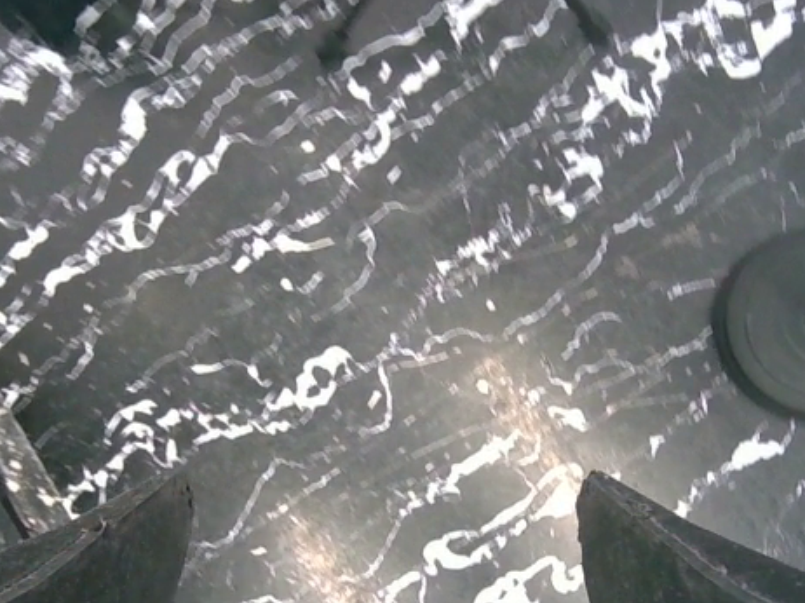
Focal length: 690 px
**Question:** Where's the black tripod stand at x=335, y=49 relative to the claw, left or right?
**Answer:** left

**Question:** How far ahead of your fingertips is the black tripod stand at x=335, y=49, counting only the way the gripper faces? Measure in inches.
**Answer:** around 14.8in

